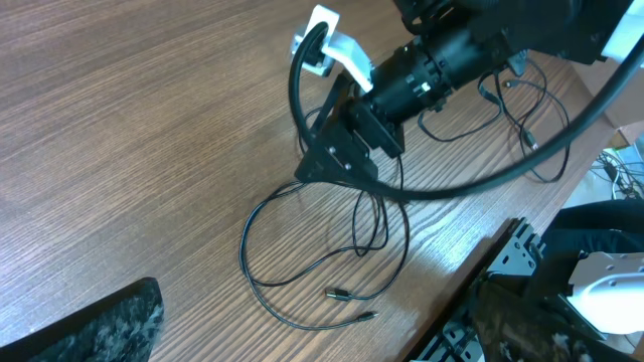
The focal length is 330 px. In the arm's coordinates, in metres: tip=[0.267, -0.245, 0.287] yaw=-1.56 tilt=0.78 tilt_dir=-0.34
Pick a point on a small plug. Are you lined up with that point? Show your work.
Small plug: at (336, 293)
Where the gripper would land, going straight down: (235, 275)
Gap right in the image: about 0.124 m
Gap up in the image: about -0.021 m
Image right, in the arm's axes = (cos(yaw), sin(yaw)) = (cos(-1.56), sin(-1.56)) = (0.011, -1.000)
Image up, in the arm's axes = (-sin(yaw), cos(yaw)) = (1.000, 0.011)
Move = gap right * image right + gap up * image up = 0.124 * (0.011, -1.000) + (-0.021) * (1.000, 0.011) = (-0.020, -0.124) m
Goal = tip + move = (0.267, -0.245) + (-0.020, -0.124) = (0.247, -0.369) m
Distance to move = sqrt((-0.020)^2 + (-0.124)^2) = 0.126 m
Lined up (within 0.02 m)? 0.126 >= 0.02, so no
